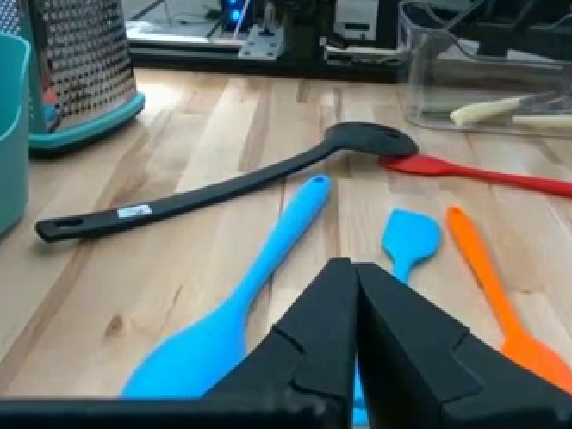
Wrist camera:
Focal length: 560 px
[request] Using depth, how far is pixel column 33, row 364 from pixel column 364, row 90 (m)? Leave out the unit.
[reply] 0.508
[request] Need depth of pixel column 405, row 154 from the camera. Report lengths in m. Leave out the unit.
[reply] 0.506
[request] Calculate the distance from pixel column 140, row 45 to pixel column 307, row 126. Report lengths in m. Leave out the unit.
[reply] 0.307
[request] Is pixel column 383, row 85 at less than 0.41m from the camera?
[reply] No.
